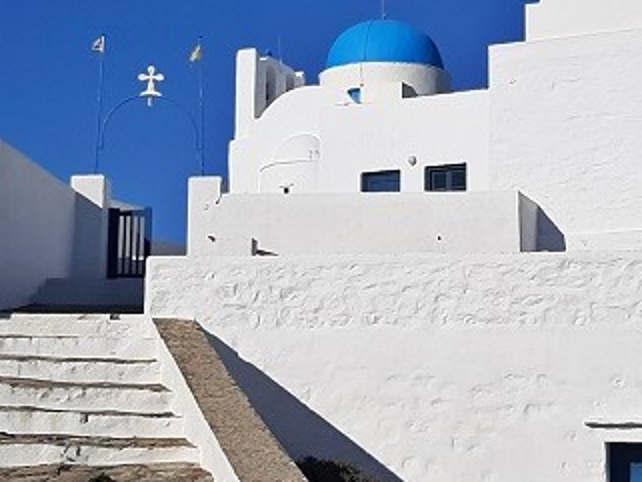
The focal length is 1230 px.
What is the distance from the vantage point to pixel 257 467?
6.05 metres

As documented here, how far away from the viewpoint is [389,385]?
11311 mm

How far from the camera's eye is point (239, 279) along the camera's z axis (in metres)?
11.8

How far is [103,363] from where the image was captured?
9221 millimetres

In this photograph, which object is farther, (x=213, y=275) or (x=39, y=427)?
(x=213, y=275)

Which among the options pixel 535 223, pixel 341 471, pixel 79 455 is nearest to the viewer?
pixel 79 455

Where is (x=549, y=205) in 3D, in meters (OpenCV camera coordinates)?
(2.97, -0.47, 15.79)

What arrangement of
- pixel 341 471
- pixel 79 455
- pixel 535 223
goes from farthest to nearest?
pixel 535 223 > pixel 341 471 > pixel 79 455

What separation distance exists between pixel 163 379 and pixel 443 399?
10.2ft

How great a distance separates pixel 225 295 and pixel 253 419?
4.72m

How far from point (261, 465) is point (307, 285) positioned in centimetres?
558

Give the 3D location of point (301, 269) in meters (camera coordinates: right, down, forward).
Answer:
(-0.18, 0.27, 11.66)

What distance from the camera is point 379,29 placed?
22.3m

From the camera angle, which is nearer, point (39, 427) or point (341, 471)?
point (39, 427)

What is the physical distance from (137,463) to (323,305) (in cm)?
468

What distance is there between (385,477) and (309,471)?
963 millimetres

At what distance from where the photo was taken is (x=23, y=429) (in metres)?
7.78

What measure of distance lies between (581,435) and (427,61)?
1218 centimetres

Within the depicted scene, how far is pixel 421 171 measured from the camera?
59.3ft

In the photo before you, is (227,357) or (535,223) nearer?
(227,357)

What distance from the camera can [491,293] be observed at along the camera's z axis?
11.2 m

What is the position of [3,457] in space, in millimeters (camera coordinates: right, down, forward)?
(-1795, 1227, 7123)

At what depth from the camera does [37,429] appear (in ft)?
25.5
